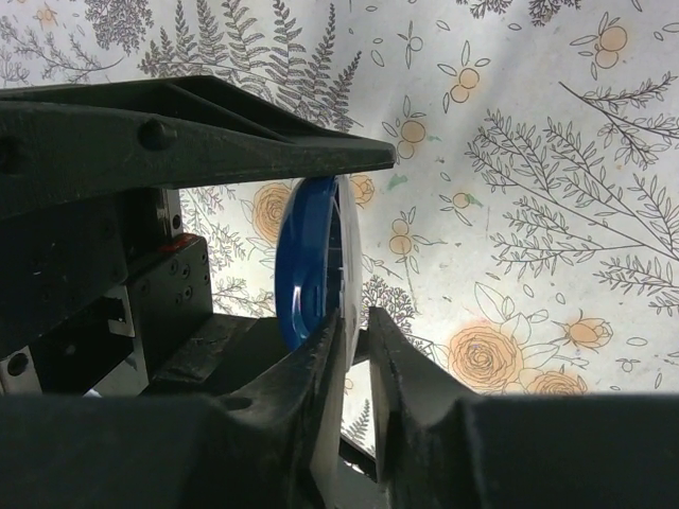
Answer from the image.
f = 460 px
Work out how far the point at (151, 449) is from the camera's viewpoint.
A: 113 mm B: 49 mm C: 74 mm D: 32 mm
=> D
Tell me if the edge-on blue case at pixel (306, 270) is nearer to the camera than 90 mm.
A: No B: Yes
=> A
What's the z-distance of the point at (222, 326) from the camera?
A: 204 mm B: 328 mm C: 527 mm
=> A
